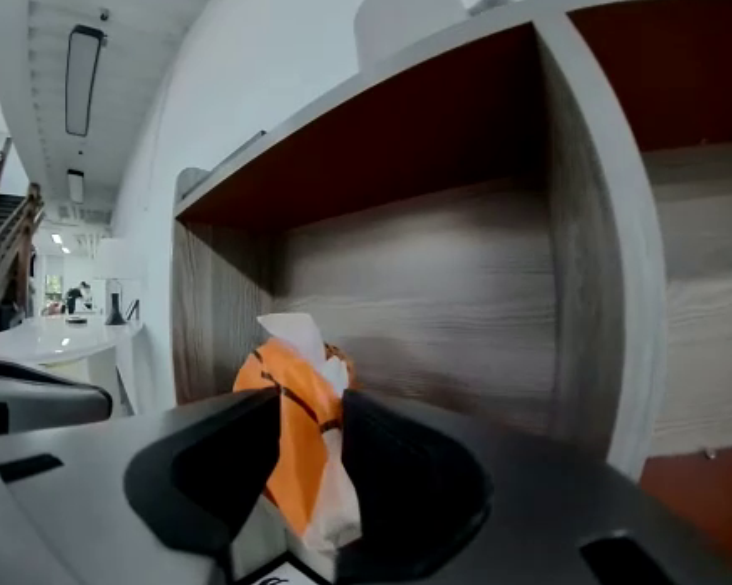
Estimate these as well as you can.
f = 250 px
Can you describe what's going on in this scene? A gripper with dark fingers is holding a crinkled orange and white package in front of an empty wood-grain shelf compartment. To the left, a bright white room stretches back, with a glossy white counter, ceiling lights and part of a staircase. Someone seems to be in the far background.
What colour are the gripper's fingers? Black
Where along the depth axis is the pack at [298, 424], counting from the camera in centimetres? 12.3 cm
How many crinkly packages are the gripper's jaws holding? One
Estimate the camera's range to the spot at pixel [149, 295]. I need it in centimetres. 77.2 cm
